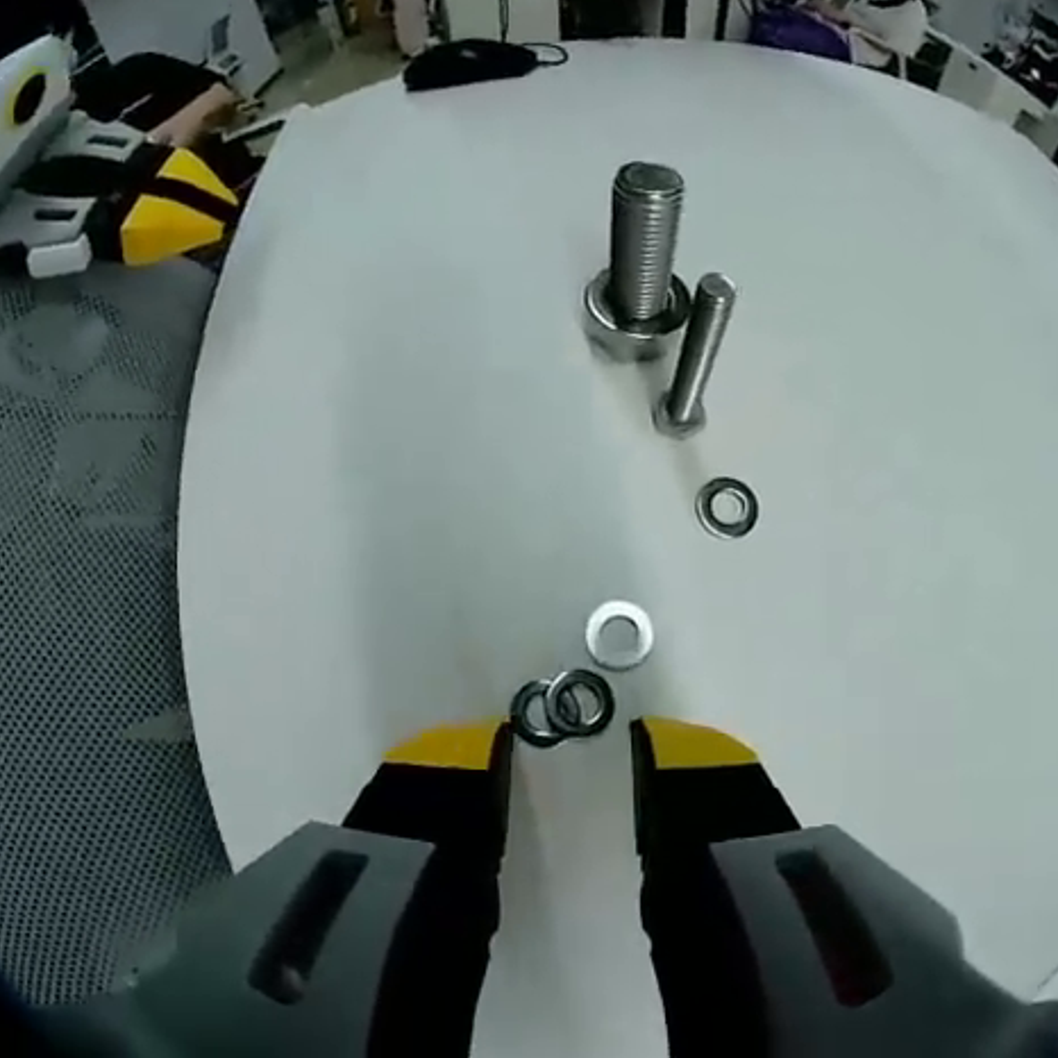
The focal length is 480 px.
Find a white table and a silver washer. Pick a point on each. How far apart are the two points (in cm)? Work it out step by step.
White table: at (931, 380), depth ≈ 15.1 cm
Silver washer: at (618, 634), depth ≈ 13.1 cm
Gap in the image plane ≈ 17.0 cm
Depth gap = 15.1 - 13.1 = 2.0 cm
Straight-line distance = √(gap in the image plane² + depth gap²) = √(17.0² + 2.0²) = 17.1 cm
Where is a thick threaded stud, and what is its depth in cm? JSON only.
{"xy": [641, 248], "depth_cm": 11.7}
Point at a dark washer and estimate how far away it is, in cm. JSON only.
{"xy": [727, 509], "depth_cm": 14.0}
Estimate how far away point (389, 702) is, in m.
0.13
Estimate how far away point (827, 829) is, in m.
0.05
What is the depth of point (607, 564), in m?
0.14
